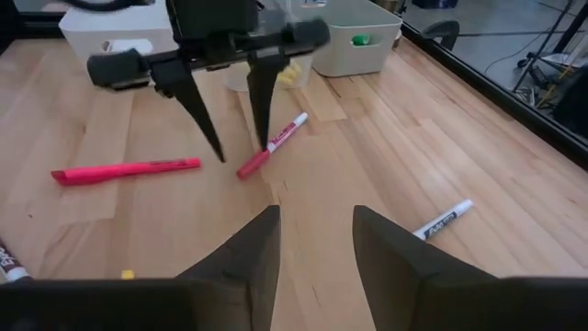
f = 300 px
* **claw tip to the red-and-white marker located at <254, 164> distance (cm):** 21
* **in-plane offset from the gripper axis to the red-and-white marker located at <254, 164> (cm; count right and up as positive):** [-5, -5]
